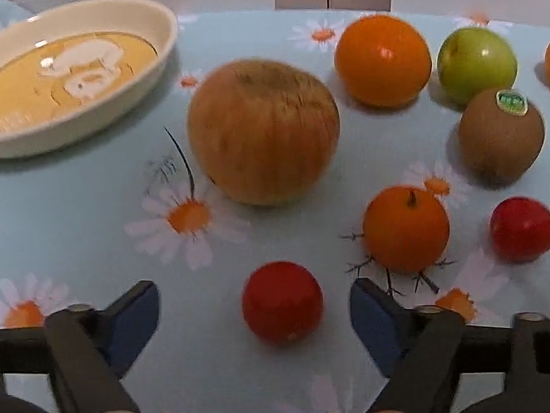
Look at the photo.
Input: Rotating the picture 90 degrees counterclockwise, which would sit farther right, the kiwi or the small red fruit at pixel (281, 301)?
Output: the small red fruit
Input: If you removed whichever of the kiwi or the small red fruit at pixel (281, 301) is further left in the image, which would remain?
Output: the kiwi
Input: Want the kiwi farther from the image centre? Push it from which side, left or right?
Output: left
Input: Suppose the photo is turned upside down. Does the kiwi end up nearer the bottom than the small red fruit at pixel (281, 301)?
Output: yes
